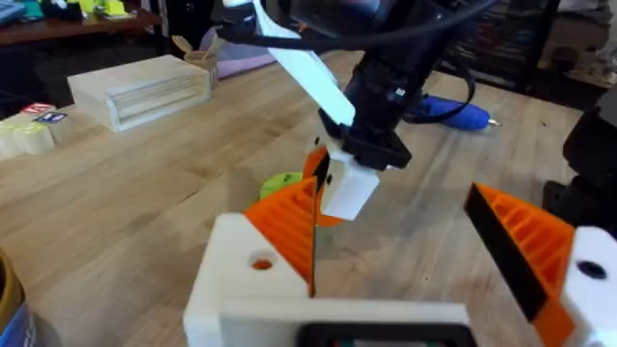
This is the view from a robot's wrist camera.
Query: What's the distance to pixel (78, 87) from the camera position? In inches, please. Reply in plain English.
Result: The range from the camera to pixel (78, 87) is 21.4 inches.
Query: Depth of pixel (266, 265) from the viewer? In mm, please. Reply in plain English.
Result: Pixel (266, 265) lies at roughly 110 millimetres from the camera.
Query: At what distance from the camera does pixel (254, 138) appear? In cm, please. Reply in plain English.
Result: The camera is separated from pixel (254, 138) by 56.0 centimetres.
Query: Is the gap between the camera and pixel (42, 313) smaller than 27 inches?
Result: yes
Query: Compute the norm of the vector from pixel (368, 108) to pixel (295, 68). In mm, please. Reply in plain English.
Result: From pixel (368, 108) to pixel (295, 68) it is 69 millimetres.
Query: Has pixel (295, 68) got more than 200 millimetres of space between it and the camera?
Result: yes
